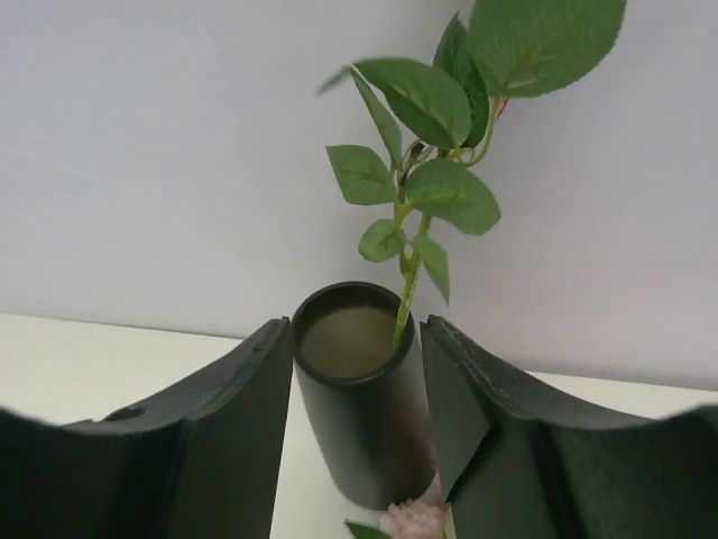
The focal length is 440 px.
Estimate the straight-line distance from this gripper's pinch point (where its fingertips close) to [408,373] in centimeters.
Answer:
9.8

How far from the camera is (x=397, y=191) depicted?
178 millimetres

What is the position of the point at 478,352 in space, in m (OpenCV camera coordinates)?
(0.029, 0.019, 0.106)

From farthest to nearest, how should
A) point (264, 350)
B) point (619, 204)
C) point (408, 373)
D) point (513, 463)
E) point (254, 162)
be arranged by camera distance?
point (254, 162) → point (619, 204) → point (408, 373) → point (264, 350) → point (513, 463)

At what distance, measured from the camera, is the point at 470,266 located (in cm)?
33.0

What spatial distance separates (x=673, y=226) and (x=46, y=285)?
1.982ft

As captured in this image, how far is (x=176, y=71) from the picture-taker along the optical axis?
250 millimetres

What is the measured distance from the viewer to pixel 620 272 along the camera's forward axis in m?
0.30

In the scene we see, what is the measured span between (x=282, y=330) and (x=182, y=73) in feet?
0.65

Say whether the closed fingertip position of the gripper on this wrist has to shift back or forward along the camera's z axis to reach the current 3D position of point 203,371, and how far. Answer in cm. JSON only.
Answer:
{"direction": "back", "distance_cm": 5.3}

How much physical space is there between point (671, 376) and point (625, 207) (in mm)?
223

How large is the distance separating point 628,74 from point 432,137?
0.12m

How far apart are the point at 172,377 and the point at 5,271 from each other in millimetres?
227

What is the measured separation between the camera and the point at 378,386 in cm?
22.9

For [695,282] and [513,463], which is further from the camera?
[695,282]

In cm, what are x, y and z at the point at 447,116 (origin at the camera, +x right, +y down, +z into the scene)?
(3.0, -5.4, 14.9)

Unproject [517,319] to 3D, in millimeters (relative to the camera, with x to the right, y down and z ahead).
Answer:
(133, 37, 369)

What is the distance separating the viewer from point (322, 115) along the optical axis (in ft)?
0.83

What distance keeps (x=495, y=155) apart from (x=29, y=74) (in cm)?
29.2

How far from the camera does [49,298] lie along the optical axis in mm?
527

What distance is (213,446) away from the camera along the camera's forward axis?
7.3 cm

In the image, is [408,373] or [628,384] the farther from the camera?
[628,384]

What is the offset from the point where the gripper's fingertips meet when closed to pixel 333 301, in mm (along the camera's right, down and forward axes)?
(-14, -3, 105)

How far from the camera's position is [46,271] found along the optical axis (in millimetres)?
474

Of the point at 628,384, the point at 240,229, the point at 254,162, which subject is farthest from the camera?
the point at 628,384

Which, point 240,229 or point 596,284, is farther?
point 240,229

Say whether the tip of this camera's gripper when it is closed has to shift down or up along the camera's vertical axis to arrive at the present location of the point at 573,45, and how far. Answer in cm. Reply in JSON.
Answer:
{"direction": "up", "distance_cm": 8.5}
